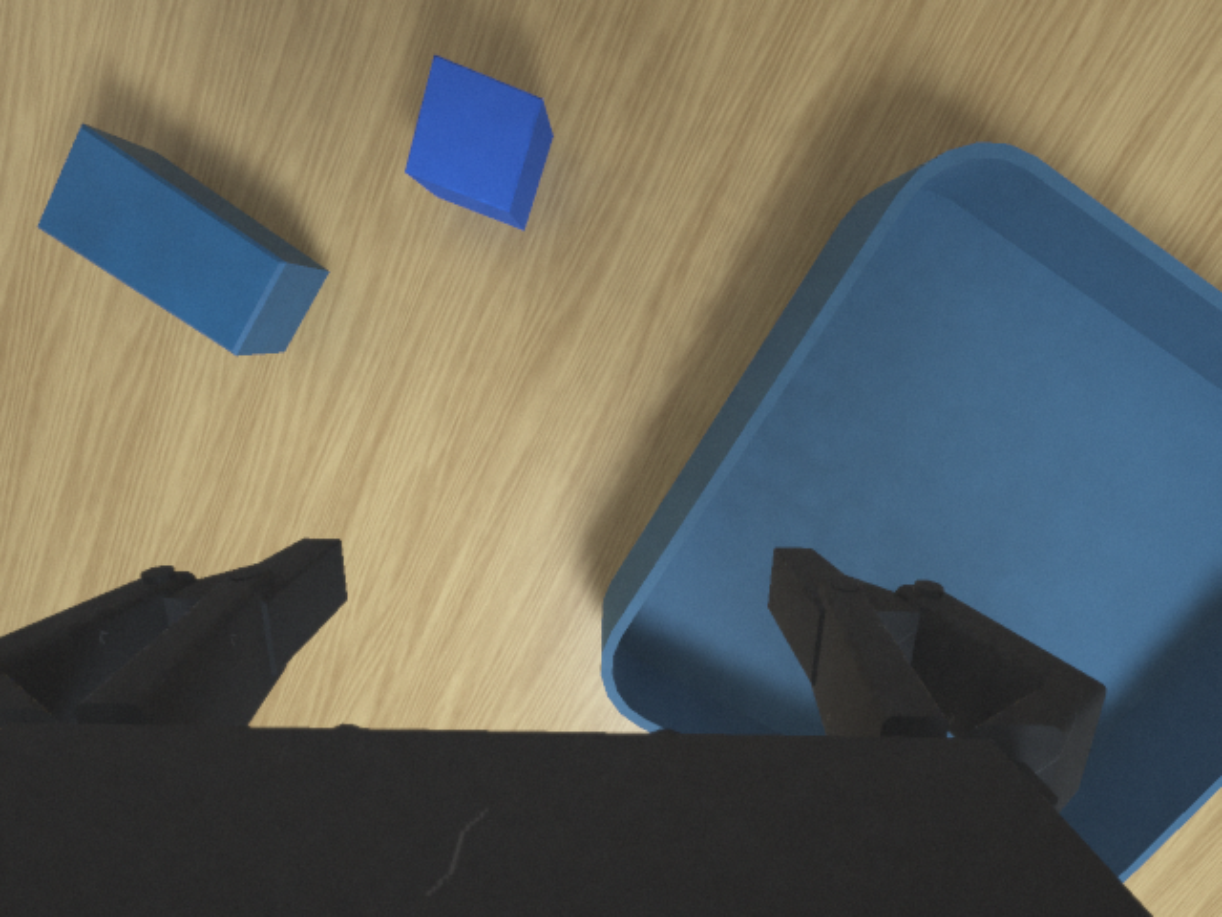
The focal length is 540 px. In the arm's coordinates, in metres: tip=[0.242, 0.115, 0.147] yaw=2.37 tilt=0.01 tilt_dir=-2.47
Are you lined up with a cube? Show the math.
Cube: pixel (480, 142)
Going straight down, the gripper lands at: (585, 440)
Error right in the picture ≈ -0.037 m
Error up in the picture ≈ 0.117 m
Picture right, in the arm's axes = (cos(yaw), sin(yaw)) = (cos(2.37), sin(2.37)) = (-0.717, 0.697)
Picture up, in the arm's axes = (-sin(yaw), cos(yaw)) = (-0.697, -0.717)
Move = error right × picture right + error up × picture up = -0.037 × (-0.717, 0.697) + 0.117 × (-0.697, -0.717) = (-0.055, -0.110) m
New position = tip + move = (0.242, 0.115) + (-0.055, -0.110) = (0.187, 0.005) m
Length of the move = √((-0.055)² + (-0.110)²) = 0.123 m
Lined up (within 0.02 m)? 0.123 ≥ 0.02, so no
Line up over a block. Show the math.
Block: pixel (180, 245)
Going straight down, the gripper lands at: (585, 440)
Error right in the picture ≈ -0.154 m
Error up in the picture ≈ 0.081 m
Picture right, in the arm's axes = (cos(yaw), sin(yaw)) = (cos(2.37), sin(2.37)) = (-0.717, 0.697)
Picture up, in the arm's axes = (-sin(yaw), cos(yaw)) = (-0.697, -0.717)
Move = error right × picture right + error up × picture up = -0.154 × (-0.717, 0.697) + 0.081 × (-0.697, -0.717) = (0.054, -0.165) m
New position = tip + move = (0.242, 0.115) + (0.054, -0.165) = (0.296, -0.050) m
Length of the move = √(0.054² + (-0.165)²) = 0.174 m
Lined up already (within 0.02 m)? 0.174 ≥ 0.02, so no
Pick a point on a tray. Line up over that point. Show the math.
Tray: pixel (970, 470)
Going straight down, the gripper lands at: (585, 440)
Error right in the picture ≈ 0.189 m
Error up in the picture ≈ -0.012 m
Picture right, in the arm's axes = (cos(yaw), sin(yaw)) = (cos(2.37), sin(2.37)) = (-0.717, 0.697)
Picture up, in the arm's axes = (-sin(yaw), cos(yaw)) = (-0.697, -0.717)
Move = error right × picture right + error up × picture up = 0.189 × (-0.717, 0.697) + (-0.012) × (-0.697, -0.717) = (-0.127, 0.140) m
New position = tip + move = (0.242, 0.115) + (-0.127, 0.140) = (0.115, 0.255) m
Length of the move = √((-0.127)² + 0.140²) = 0.189 m
Lined up already (within 0.02 m)? 0.189 ≥ 0.02, so no
